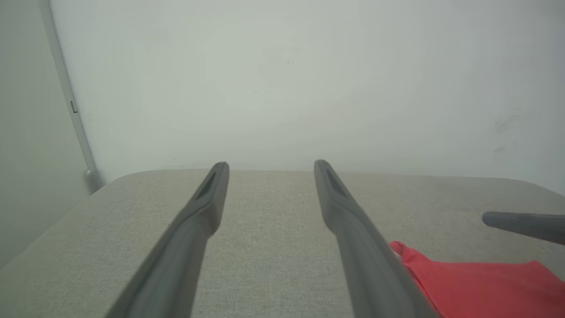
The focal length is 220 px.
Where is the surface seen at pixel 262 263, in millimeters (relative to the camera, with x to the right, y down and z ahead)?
(-25, 140, 270)

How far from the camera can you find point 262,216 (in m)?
0.353

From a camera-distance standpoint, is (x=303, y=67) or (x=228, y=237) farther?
(x=303, y=67)

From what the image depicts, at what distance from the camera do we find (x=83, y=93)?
634 mm

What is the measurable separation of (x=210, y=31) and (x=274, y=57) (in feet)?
0.605

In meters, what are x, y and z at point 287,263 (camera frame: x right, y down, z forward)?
(0.006, 0.141, 0.273)

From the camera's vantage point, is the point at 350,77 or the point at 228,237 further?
the point at 350,77

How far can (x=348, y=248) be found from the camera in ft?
0.220

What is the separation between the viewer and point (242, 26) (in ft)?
1.891

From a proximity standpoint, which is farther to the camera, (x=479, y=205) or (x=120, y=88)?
(x=120, y=88)

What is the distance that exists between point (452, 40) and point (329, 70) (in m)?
0.360

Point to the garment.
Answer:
[486,282]

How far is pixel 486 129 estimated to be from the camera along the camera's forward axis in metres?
0.707

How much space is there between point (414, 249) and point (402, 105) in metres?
0.498

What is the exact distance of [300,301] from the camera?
23.0 centimetres

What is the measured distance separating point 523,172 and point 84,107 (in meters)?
1.564

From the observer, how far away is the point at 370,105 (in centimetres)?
66.4

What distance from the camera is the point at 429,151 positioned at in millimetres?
730
